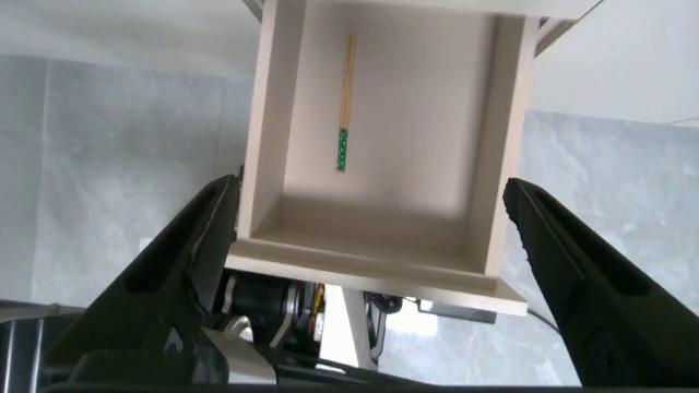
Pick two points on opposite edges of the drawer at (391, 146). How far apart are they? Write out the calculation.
Physical size ≈ 36.6 cm
Opposite edges: (249, 126), (518, 164)
Size in the image = √((518 − 249)² + (164 − 126)²) = 272 px
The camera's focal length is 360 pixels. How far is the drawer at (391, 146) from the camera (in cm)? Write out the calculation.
Distance from the camera = focal length × physical size / size in the image = 360 × 36.6 / 272 = 48.4 cm
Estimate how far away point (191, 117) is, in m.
0.99
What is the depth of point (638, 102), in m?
0.62
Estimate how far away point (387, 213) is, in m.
0.60
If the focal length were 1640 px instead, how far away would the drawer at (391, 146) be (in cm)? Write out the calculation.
Distance from the camera = focal length × physical size / size in the image = 1640 × 36.6 / 272 = 220.7 cm
